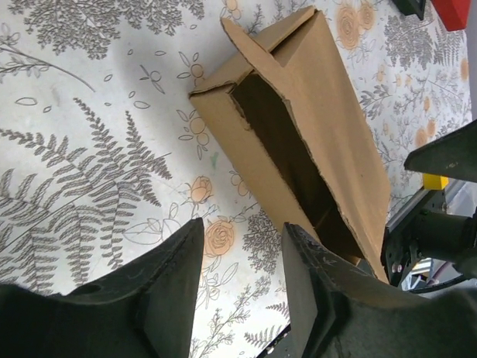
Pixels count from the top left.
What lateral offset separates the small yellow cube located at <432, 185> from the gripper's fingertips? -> right by 10.8 in
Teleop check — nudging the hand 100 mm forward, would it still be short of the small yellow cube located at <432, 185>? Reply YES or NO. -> YES
